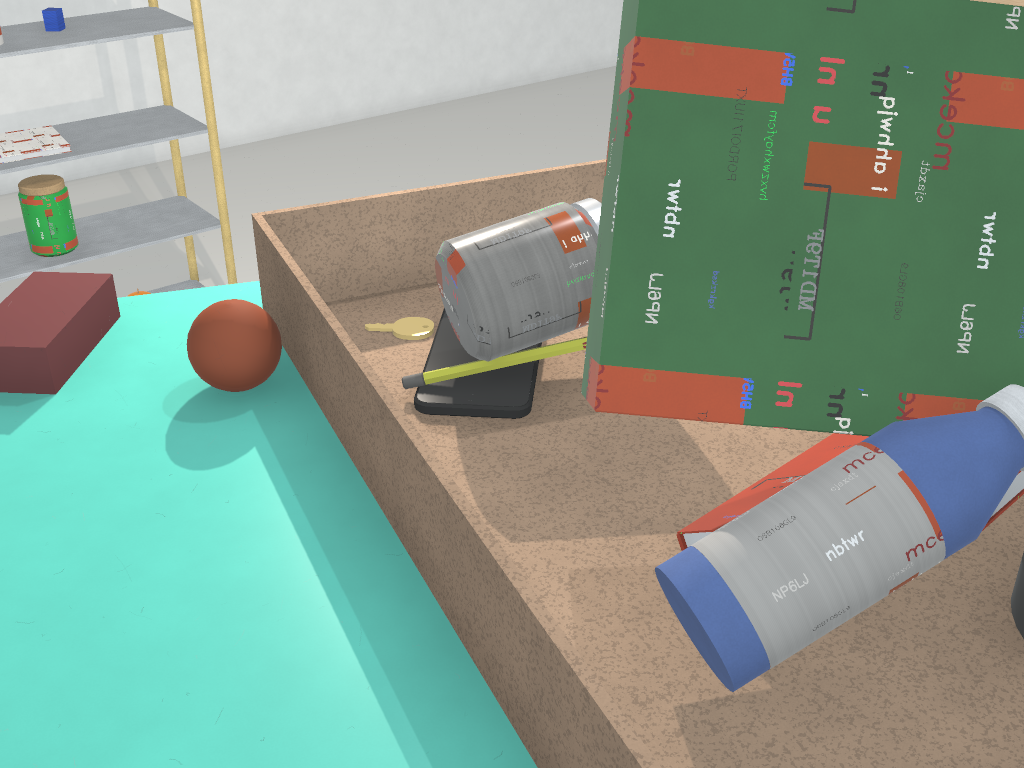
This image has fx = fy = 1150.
range to the key located at [406, 328]: 0.777 m
the pencil located at [494, 363] to the bottle located at [844, 536] straight line: 0.327 m
the spot at [660, 693] vs the spot at [74, 167] closest: The spot at [660, 693]
Distance (the jar located at [520, 278], the key located at [406, 328]): 0.138 m
distance between the spot at [74, 167] and the spot at [941, 253]: 2.962 m
the pencil located at [494, 363] observed depth: 0.693 m
